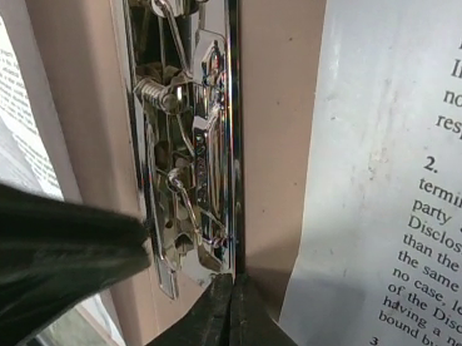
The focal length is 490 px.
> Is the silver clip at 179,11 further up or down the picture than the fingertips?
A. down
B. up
B
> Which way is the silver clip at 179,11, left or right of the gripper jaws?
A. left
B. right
A
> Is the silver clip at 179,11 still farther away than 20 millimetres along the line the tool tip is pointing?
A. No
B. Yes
B
